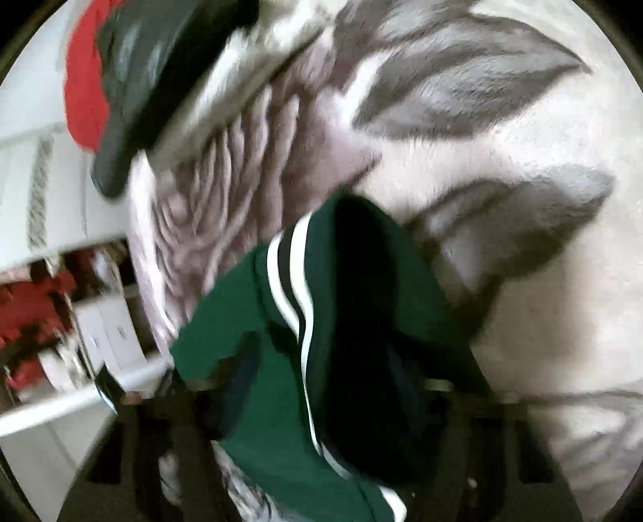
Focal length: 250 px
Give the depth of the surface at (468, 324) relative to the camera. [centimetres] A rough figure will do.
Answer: Estimated at 16 cm.
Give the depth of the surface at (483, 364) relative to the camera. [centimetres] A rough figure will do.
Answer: Estimated at 16 cm.
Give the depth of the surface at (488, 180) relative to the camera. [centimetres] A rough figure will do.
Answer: Estimated at 13 cm.
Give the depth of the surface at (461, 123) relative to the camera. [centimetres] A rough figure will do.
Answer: Estimated at 13 cm.
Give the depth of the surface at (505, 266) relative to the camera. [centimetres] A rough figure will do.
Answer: Estimated at 14 cm.
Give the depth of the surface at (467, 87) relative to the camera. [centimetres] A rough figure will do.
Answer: Estimated at 12 cm.
